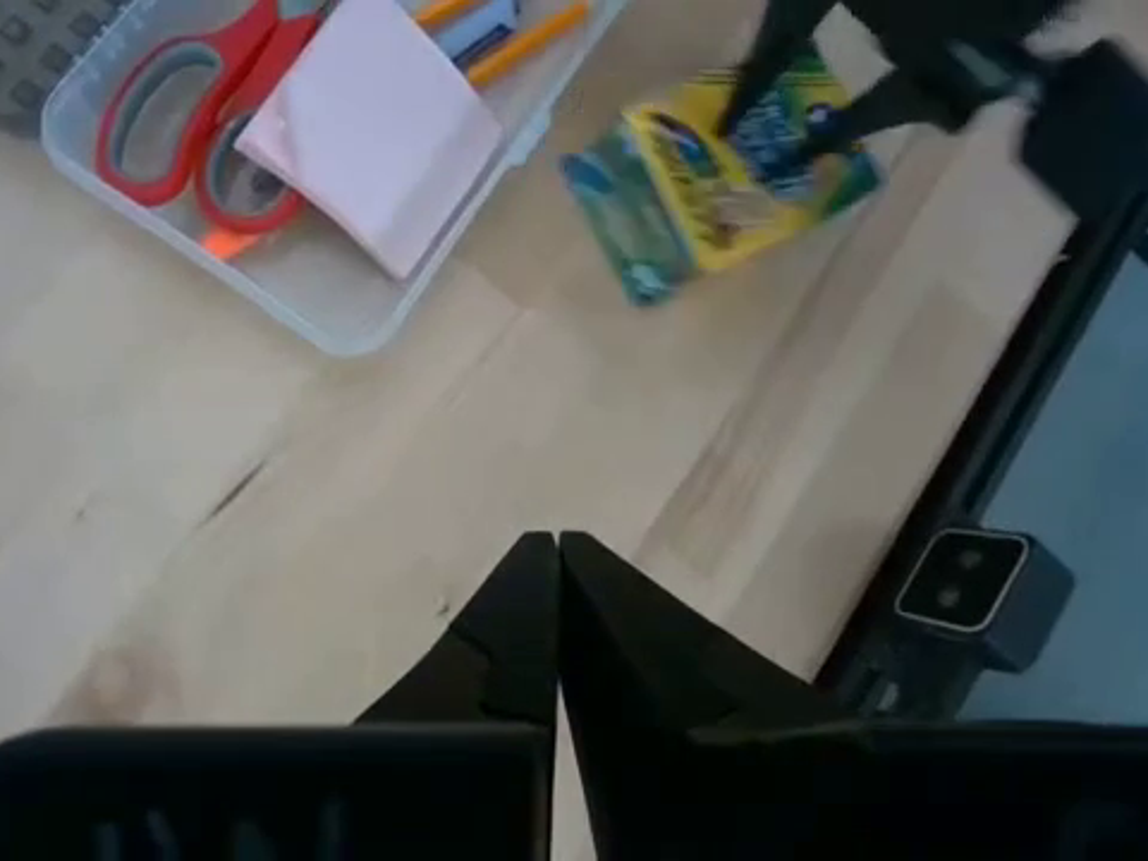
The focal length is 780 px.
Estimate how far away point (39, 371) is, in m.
0.276
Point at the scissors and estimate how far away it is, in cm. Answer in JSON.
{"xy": [254, 46], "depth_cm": 27.4}
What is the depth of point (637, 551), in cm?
31.8
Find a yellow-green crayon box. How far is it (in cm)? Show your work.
Pixel: (678, 202)
Edge pixels: (681, 87), (760, 250)
Apparent span = sqrt((760 - 681)**2 + (250 - 87)**2) = 181 px
Actual span ~ 7.6 cm
Distance from the camera = focal length * actual span / apparent span = 780 * 7.6 / 181 = 32.8 cm
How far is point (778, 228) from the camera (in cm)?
31.9
